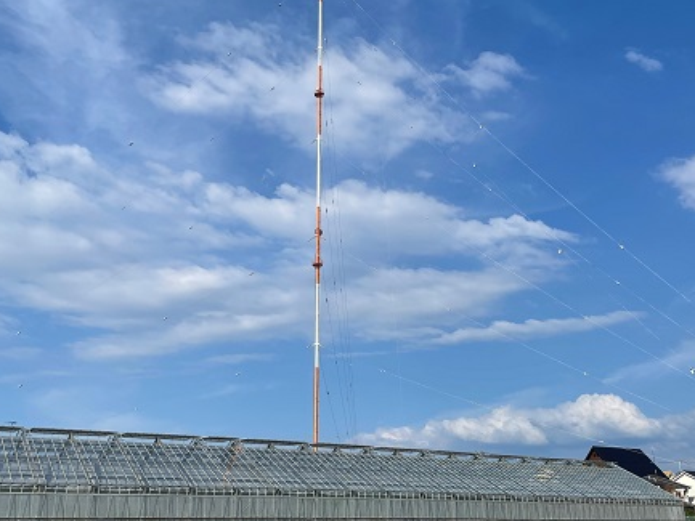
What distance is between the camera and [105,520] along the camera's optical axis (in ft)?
171

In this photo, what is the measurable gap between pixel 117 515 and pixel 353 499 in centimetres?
1965

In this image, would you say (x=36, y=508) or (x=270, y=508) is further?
(x=270, y=508)

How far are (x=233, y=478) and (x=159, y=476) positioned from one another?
5820 millimetres

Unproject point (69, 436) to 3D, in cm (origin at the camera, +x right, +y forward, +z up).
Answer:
(-1989, 5985, -1267)

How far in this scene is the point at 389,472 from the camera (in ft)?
242

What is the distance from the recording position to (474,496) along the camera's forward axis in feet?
239

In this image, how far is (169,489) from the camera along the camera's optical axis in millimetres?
55748

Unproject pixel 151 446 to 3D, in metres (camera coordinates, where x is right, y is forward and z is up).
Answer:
(-14.82, 63.29, -14.12)

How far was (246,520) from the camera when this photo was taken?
2295 inches

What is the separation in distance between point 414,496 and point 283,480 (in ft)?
39.5

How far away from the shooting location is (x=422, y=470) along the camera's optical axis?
77534 mm

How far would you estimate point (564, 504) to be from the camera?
79987mm

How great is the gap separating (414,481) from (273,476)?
14.8 metres

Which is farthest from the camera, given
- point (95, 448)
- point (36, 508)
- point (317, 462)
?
point (317, 462)

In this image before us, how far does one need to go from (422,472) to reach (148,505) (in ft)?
99.5

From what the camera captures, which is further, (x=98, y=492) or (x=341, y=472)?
(x=341, y=472)

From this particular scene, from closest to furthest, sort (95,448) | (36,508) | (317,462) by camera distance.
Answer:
(36,508)
(95,448)
(317,462)

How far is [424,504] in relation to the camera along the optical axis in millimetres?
69164

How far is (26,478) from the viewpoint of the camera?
5124 cm

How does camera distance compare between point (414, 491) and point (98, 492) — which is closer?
point (98, 492)

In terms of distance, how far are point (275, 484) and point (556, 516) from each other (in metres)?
30.8

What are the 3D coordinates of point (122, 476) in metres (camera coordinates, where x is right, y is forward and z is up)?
(-14.96, 55.67, -14.45)
